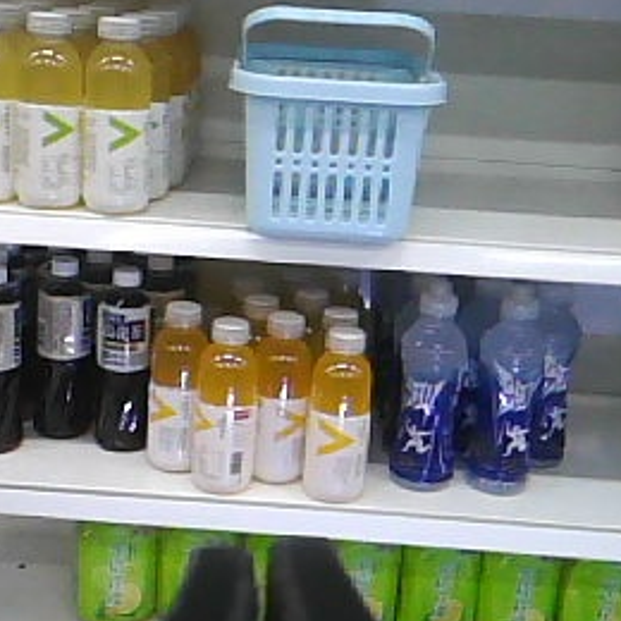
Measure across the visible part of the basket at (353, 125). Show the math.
Actual size ≈ 16.5 cm
Opposite edges: (244, 119), (426, 130)
Size in the image = √((426 - 244)² + (130 - 119)²) = 182 px
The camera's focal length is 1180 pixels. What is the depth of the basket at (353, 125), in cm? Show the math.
Distance = focal length × actual size / size in the image = 1180 × 16.5 / 182 = 107.0 cm
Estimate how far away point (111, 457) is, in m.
1.317
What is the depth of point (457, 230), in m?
1.183
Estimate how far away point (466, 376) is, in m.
1.287
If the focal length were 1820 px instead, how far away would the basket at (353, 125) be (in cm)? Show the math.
Distance = focal length × actual size / size in the image = 1820 × 16.5 / 182 = 165.0 cm
